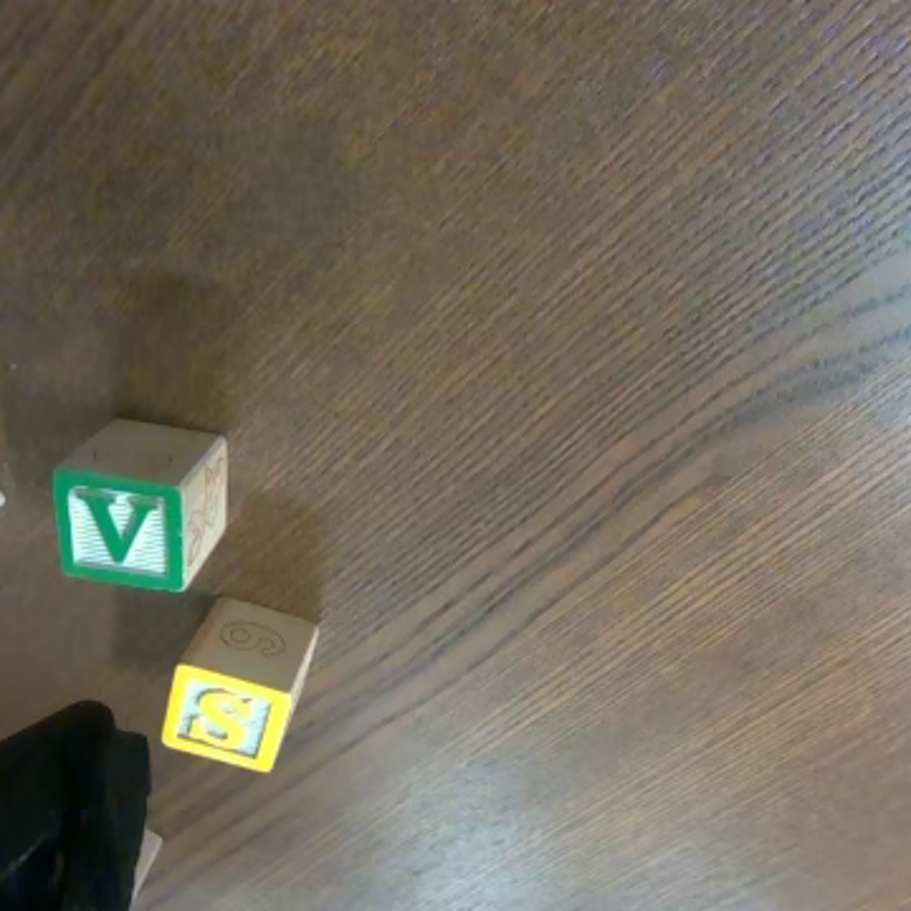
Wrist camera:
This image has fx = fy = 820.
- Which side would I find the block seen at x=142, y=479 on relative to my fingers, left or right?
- Left.
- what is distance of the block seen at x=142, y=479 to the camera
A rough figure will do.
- Roughly 19 cm.
